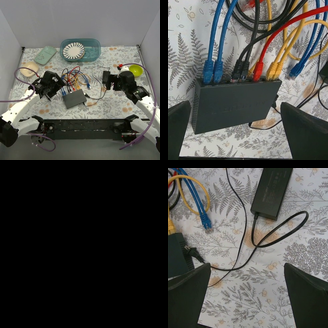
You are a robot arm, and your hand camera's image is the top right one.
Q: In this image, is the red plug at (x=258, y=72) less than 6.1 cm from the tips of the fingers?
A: no
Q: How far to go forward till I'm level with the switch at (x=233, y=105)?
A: 6.6 cm
